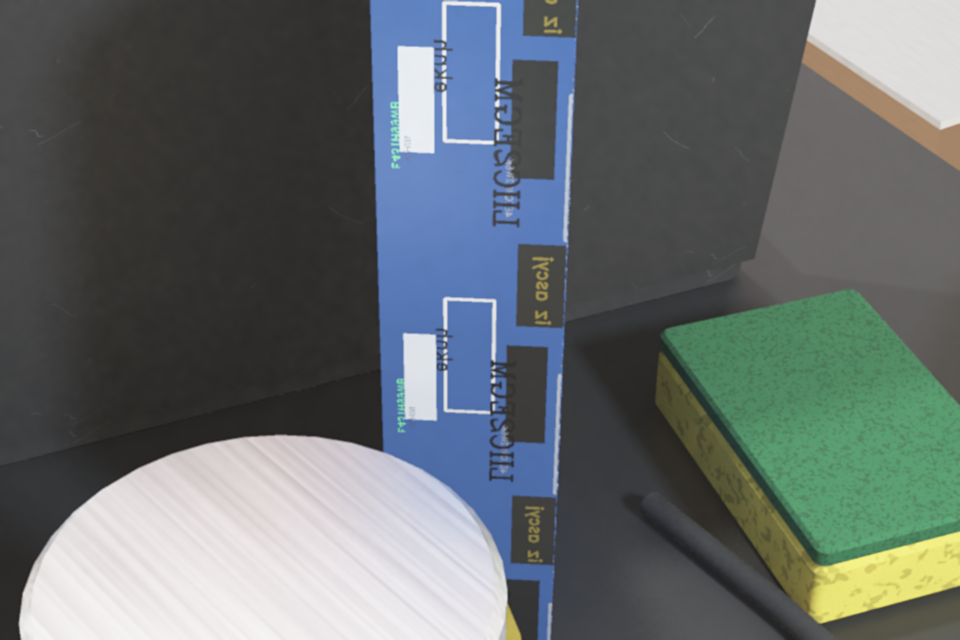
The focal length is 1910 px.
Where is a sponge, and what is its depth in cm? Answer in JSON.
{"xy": [822, 448], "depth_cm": 47.2}
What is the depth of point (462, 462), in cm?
39.0
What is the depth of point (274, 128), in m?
0.46
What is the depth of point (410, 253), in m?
0.36
